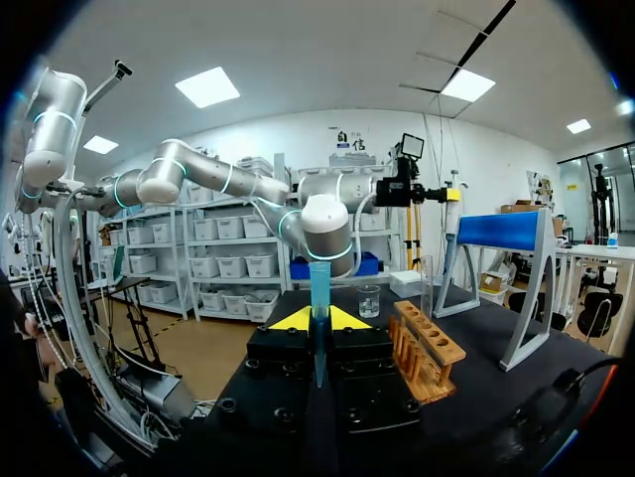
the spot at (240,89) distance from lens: 6 feet
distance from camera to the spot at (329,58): 5 feet
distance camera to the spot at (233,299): 7 feet
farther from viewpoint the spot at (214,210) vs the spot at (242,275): The spot at (214,210)
